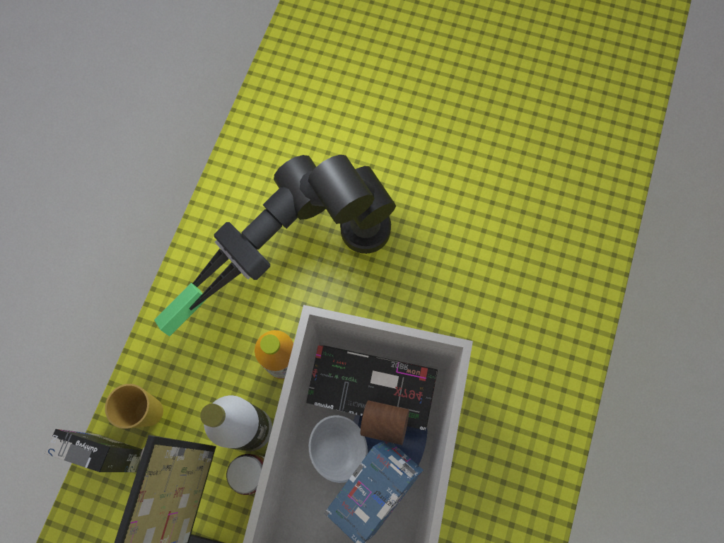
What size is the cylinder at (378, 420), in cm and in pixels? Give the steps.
Real span ~ 6.5 cm
Edge pixels: (363, 417), (405, 427)
Apparent span = sqrt((405 - 363)**2 + (427 - 417)**2) = 43 px
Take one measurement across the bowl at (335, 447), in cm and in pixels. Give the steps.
Real span ~ 9.4 cm
Edge pixels: (317, 471), (354, 423)
Apparent span = sqrt((354 - 317)**2 + (471 - 423)**2) = 61 px
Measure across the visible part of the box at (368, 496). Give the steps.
Real span ~ 14.2 cm
Edge pixels: (343, 531), (402, 452)
Apparent span = sqrt((402 - 343)**2 + (531 - 452)**2) = 99 px
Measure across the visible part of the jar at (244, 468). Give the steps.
Real span ~ 5.9 cm
Edge pixels: (238, 492), (248, 454)
Apparent span = sqrt((248 - 238)**2 + (492 - 454)**2) = 39 px
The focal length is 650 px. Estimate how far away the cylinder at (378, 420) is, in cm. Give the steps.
Depth = focal length * real span / apparent span = 650 * 6.5 / 43 = 98.3 cm
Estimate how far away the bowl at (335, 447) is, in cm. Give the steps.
Depth = focal length * real span / apparent span = 650 * 9.4 / 61 = 100.2 cm
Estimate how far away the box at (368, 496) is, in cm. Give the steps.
Depth = focal length * real span / apparent span = 650 * 14.2 / 99 = 93.2 cm
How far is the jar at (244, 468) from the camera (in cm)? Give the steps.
Depth = focal length * real span / apparent span = 650 * 5.9 / 39 = 98.3 cm
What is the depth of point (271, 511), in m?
1.018
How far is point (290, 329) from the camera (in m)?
1.195
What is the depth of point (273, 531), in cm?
109.1
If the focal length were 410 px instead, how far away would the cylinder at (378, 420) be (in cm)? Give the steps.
Depth = focal length * real span / apparent span = 410 * 6.5 / 43 = 62.0 cm
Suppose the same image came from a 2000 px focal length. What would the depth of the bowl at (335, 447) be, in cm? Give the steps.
Depth = focal length * real span / apparent span = 2000 * 9.4 / 61 = 308.2 cm
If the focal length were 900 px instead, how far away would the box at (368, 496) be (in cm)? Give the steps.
Depth = focal length * real span / apparent span = 900 * 14.2 / 99 = 129.1 cm
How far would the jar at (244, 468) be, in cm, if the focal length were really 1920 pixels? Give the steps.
Depth = focal length * real span / apparent span = 1920 * 5.9 / 39 = 290.5 cm
